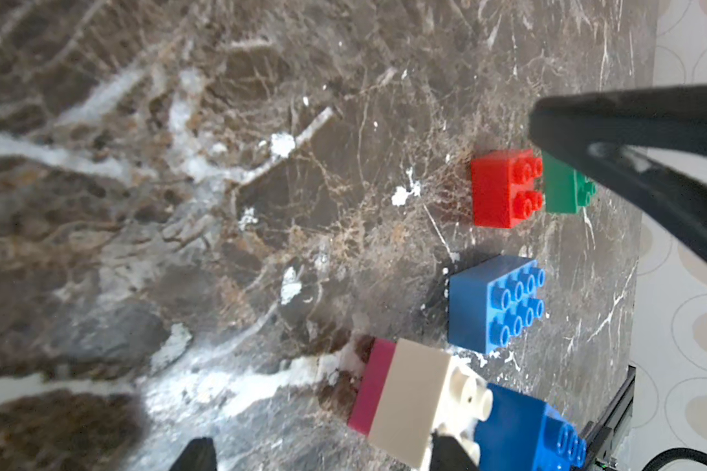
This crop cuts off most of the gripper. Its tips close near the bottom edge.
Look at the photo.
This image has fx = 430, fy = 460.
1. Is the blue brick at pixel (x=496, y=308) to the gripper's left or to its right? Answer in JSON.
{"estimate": "right"}
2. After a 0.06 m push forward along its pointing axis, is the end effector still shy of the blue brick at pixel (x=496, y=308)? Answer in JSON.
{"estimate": true}
